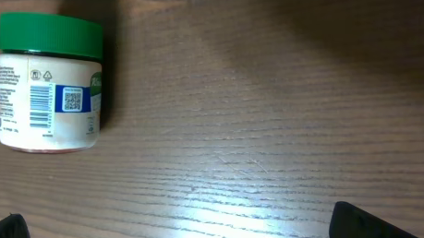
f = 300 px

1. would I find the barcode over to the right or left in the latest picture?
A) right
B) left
B) left
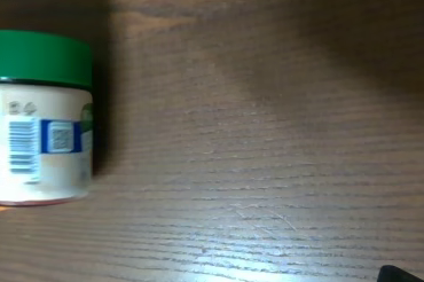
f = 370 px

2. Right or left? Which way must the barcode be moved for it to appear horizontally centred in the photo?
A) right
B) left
A) right
